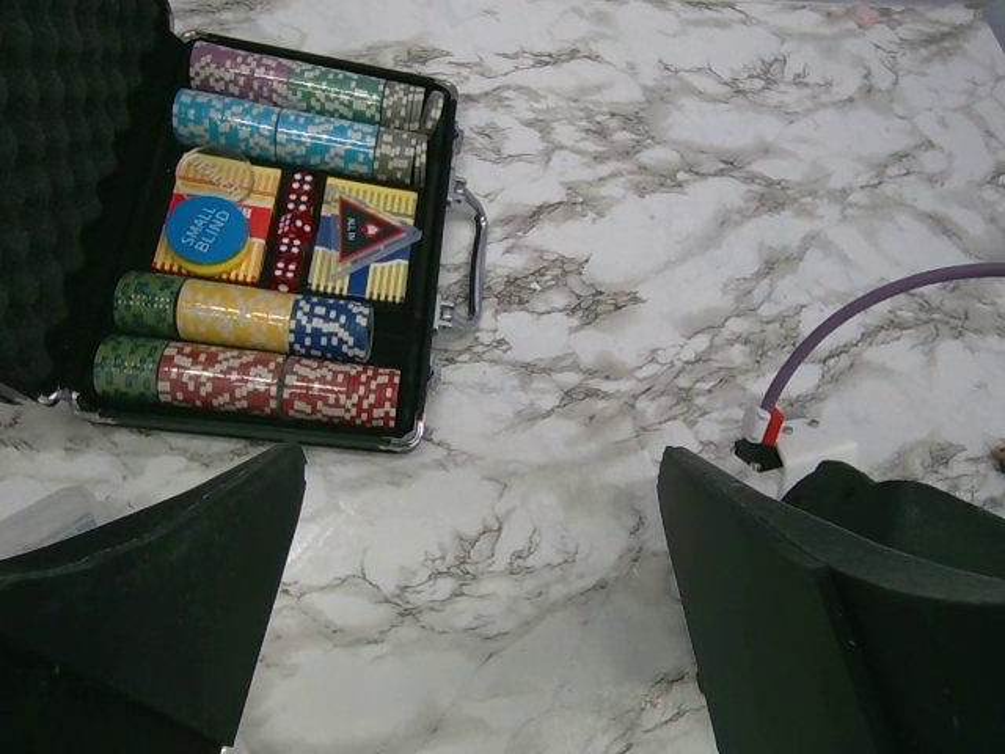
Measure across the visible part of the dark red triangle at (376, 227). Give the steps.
True size ≈ 4.2 cm
Endpoints: (340, 229), (401, 227)
Size in the image = √((401 - 340)² + (229 - 227)²) = 61 px
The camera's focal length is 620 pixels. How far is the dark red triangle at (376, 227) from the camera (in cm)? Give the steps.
Distance = focal length · true size / size in the image = 620 · 4.2 / 61 = 42.7 cm
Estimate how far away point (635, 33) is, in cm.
59.7
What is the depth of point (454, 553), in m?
0.407
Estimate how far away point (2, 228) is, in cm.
30.5
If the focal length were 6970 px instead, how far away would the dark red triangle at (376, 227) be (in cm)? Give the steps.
Distance = focal length · true size / size in the image = 6970 · 4.2 / 61 = 479.9 cm
